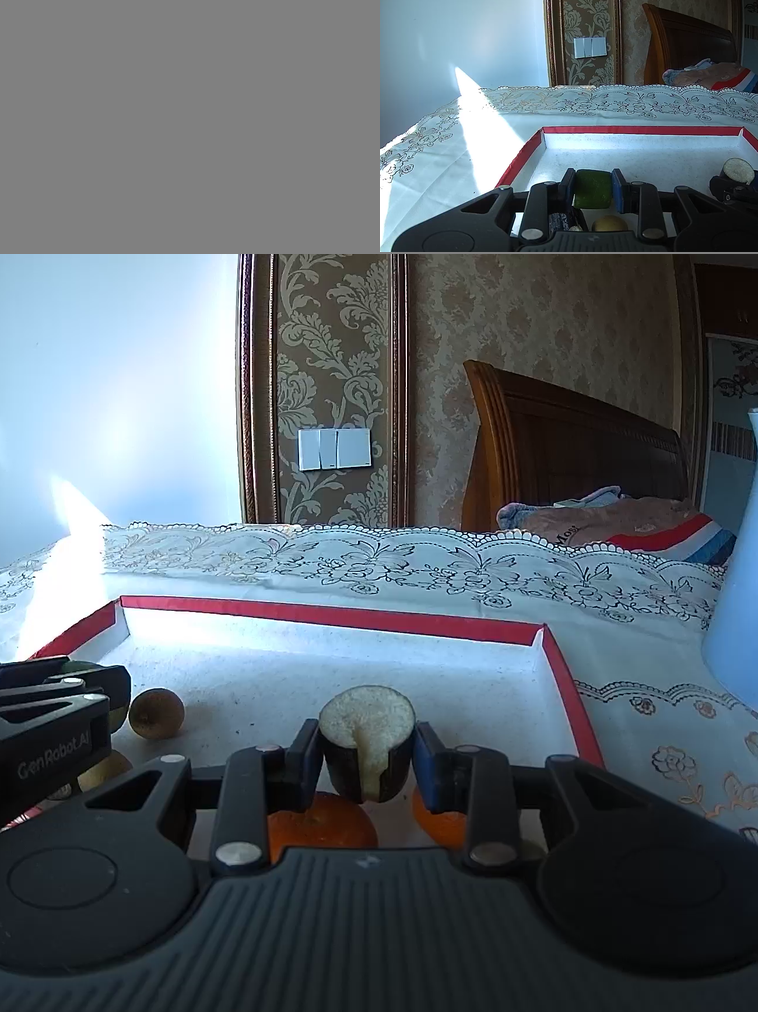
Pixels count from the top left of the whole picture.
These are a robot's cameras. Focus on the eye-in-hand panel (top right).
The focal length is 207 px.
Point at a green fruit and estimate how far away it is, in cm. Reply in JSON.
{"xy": [593, 189], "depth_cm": 13.8}
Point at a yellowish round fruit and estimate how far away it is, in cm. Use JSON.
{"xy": [609, 223], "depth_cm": 14.7}
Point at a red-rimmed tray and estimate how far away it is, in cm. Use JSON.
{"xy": [638, 130], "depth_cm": 28.0}
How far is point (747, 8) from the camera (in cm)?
223.2
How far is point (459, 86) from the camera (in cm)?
67.7
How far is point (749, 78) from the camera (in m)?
1.328
